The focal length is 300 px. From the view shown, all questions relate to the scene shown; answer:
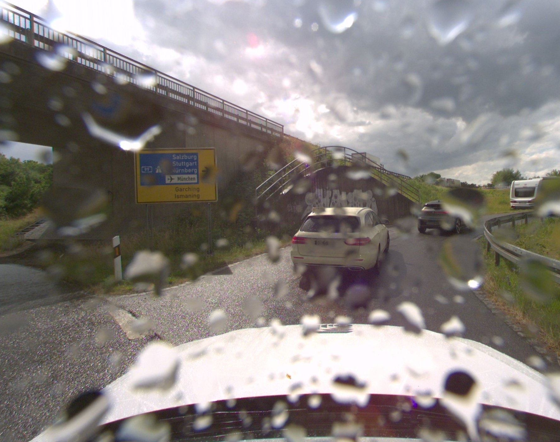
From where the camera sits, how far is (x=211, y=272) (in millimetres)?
7574

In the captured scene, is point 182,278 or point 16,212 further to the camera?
point 16,212

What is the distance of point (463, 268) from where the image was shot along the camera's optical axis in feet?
21.4

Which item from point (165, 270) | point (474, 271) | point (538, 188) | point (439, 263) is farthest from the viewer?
point (538, 188)

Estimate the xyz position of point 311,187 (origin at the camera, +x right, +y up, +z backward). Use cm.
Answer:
(185, 180, -1662)

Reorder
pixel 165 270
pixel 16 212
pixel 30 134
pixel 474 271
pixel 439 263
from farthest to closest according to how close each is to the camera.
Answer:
1. pixel 16 212
2. pixel 30 134
3. pixel 165 270
4. pixel 439 263
5. pixel 474 271

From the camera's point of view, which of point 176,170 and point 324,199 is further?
point 324,199

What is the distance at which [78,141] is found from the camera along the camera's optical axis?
707 inches

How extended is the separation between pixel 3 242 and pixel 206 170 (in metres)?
16.1

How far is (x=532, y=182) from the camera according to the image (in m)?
18.9

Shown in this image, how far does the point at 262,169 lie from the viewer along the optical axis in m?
17.8

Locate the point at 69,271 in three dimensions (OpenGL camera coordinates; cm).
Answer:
(-556, -132, -921)

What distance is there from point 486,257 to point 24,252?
21.1 metres

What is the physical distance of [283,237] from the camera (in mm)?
13301

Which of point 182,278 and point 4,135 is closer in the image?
point 182,278

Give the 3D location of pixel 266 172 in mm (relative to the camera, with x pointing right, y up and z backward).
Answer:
(-585, 2606, -16705)

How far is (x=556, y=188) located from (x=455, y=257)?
59.4 ft

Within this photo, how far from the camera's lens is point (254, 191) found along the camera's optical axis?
623 inches

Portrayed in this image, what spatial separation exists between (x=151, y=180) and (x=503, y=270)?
10.2 m

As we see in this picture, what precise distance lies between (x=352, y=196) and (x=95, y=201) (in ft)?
50.3

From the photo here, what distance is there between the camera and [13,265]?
11.7m

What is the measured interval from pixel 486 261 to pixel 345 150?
1331cm

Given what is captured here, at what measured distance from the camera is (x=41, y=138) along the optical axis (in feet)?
57.4
